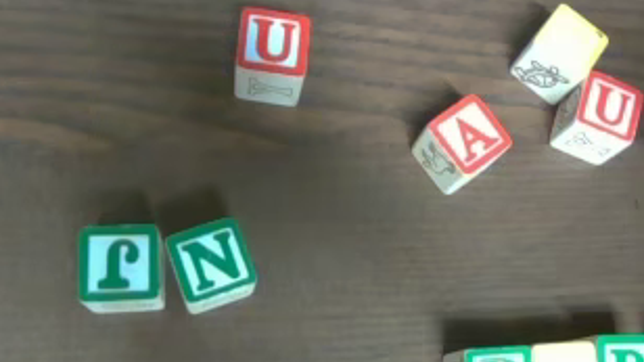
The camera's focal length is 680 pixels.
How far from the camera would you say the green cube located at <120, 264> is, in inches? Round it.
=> 10 inches
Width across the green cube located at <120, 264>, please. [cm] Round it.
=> 3 centimeters
